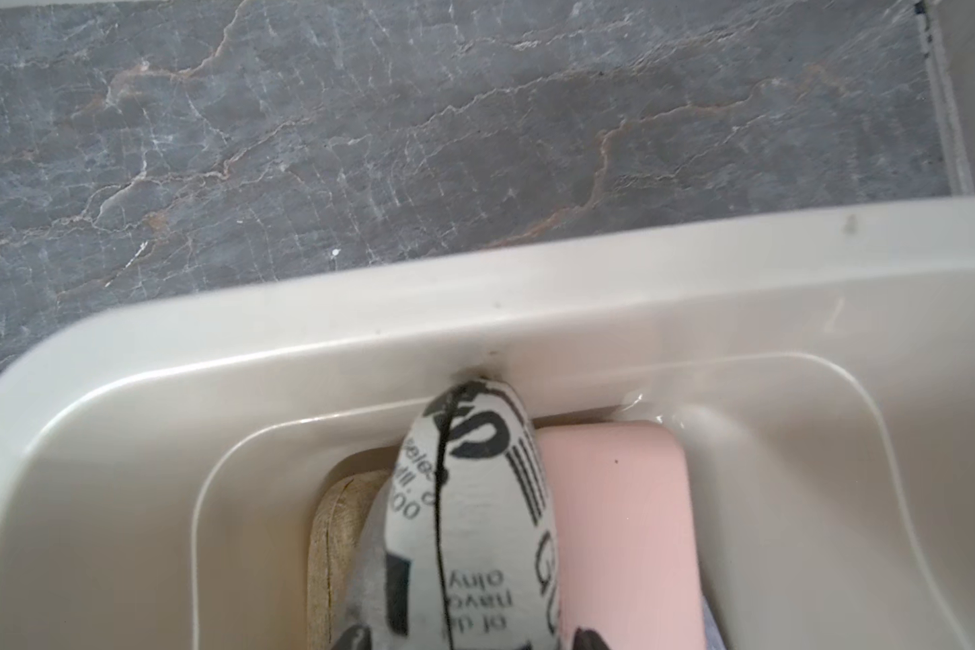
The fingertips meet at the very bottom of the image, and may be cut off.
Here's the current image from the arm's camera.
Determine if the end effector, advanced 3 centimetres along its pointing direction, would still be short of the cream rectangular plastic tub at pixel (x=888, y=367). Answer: yes
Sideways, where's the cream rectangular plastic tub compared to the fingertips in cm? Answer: Just about 10.7 centimetres right.
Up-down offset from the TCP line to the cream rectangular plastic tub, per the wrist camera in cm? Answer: The cream rectangular plastic tub is 4.1 centimetres up.
